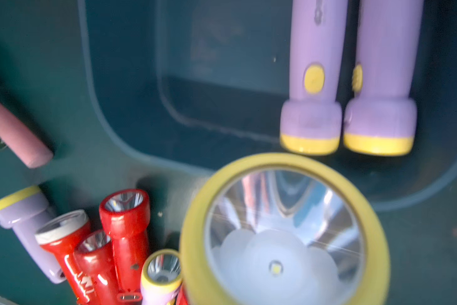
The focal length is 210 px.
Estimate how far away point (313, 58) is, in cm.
14.0
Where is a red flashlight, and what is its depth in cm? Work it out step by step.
Pixel: (126, 206)
Endpoints: (123, 190), (131, 301)
Size in the image = √((131 − 123)² + (301 − 190)²) = 111 px
True size ≈ 12.4 cm
Distance from the camera = focal length × true size / size in the image = 210 × 12.4 / 111 = 23.5 cm
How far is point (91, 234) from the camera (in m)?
0.261
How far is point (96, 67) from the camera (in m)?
0.146
